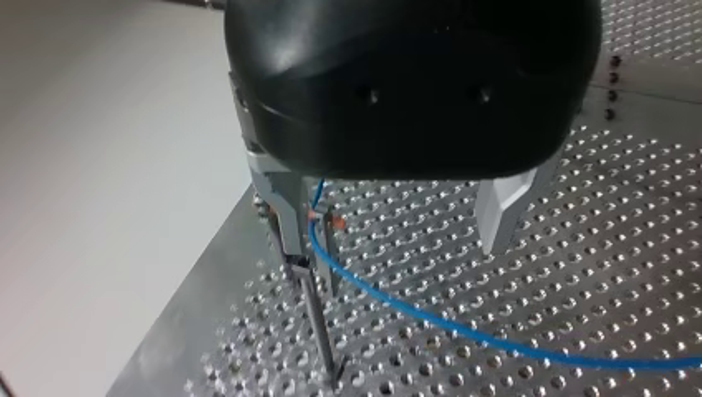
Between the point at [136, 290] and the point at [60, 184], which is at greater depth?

In terms of distance to the camera, between the point at [136, 290] and the point at [60, 184] the larger belongs to the point at [60, 184].

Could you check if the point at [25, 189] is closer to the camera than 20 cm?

nope

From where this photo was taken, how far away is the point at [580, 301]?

Seen from the camera, the point at [580, 301] lies at a depth of 35.3 cm.

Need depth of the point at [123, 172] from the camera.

From the viewpoint of this photo, the point at [123, 172] is 48.1 cm away.

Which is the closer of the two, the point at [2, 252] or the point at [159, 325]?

Of the point at [159, 325] and the point at [2, 252], the one nearer the lens is the point at [159, 325].

